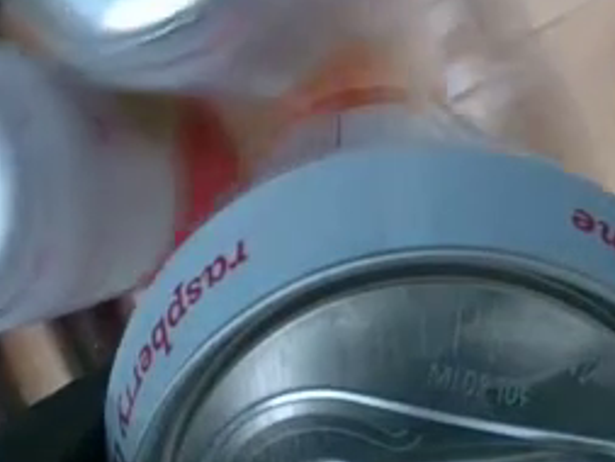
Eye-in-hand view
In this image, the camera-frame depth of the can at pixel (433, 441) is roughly 7 centimetres.
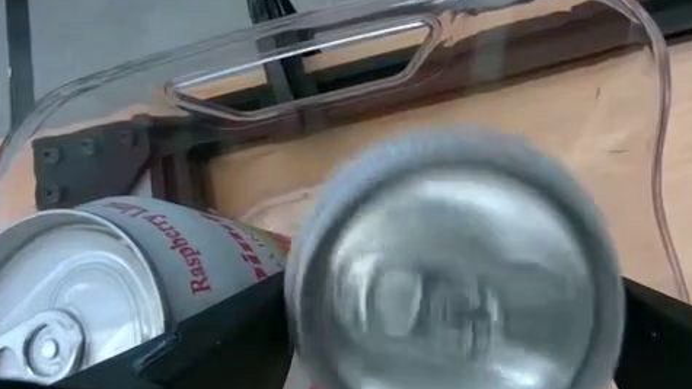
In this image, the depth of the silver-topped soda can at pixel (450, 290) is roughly 8 centimetres.
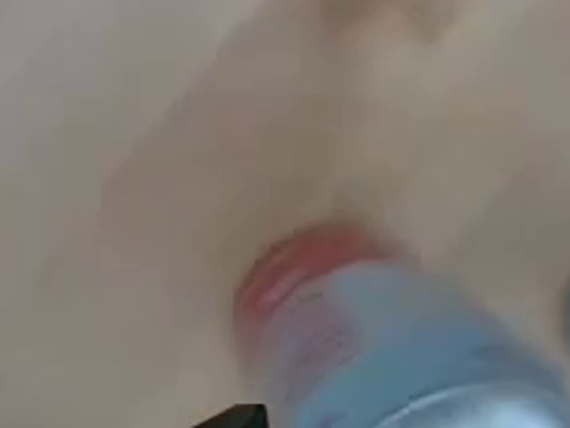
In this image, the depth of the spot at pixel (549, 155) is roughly 25 centimetres.
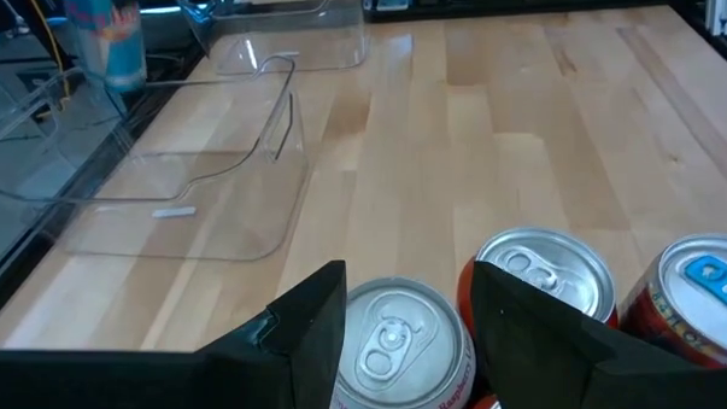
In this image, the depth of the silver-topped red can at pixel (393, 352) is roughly 14 centimetres.
